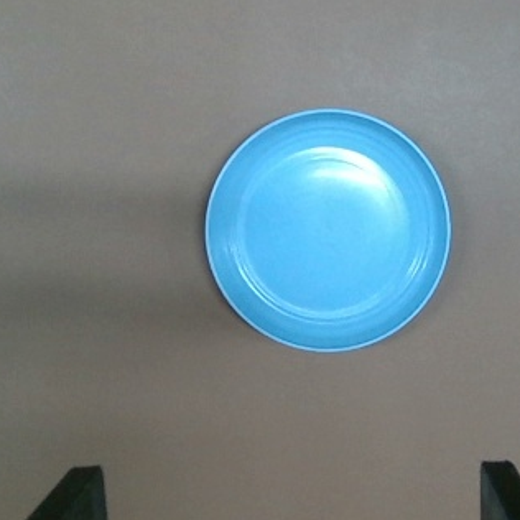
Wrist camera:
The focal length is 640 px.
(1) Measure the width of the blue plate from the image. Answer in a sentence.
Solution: Side to side, the width of the blue plate is about 0.200 m.
